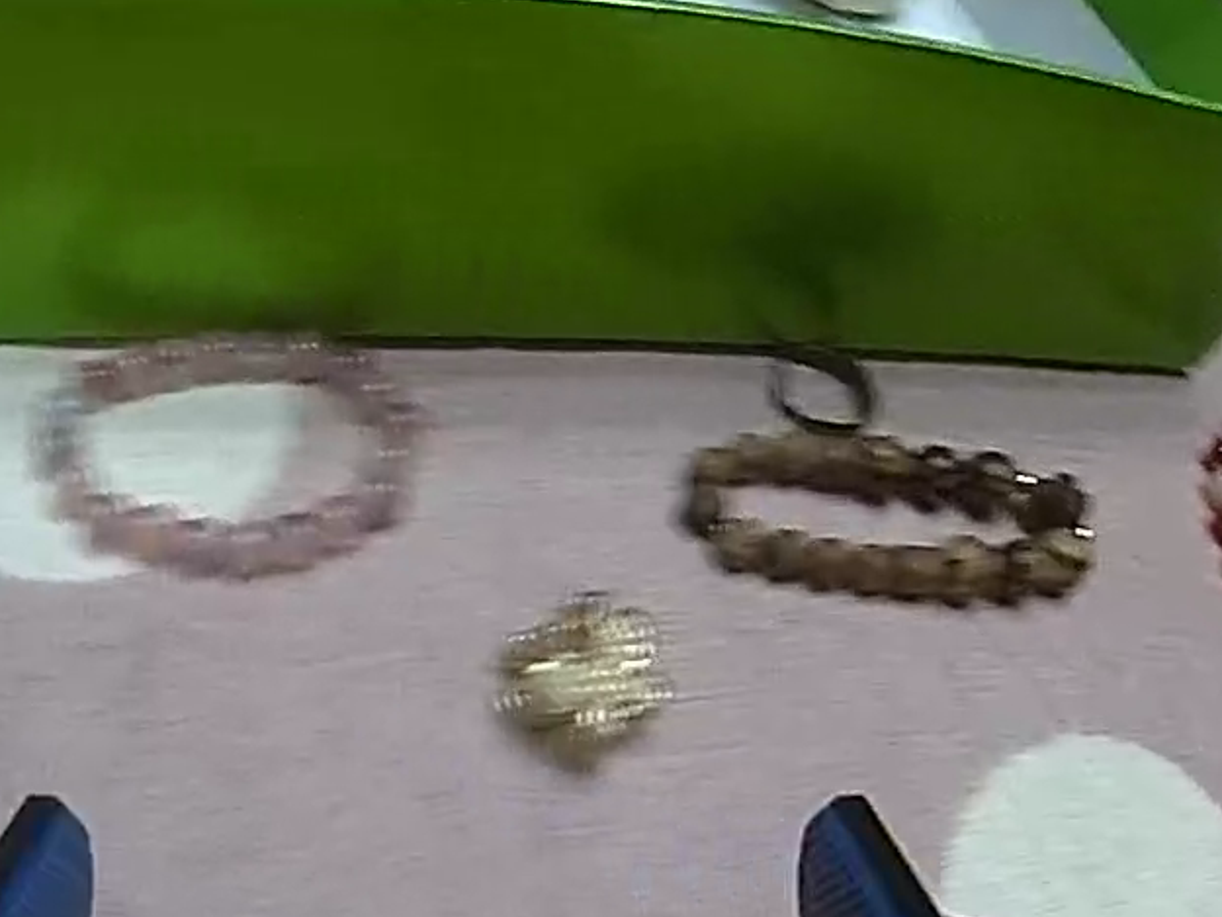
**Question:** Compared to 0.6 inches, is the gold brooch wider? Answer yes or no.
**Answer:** Yes

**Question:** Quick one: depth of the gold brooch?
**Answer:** Around 7 inches

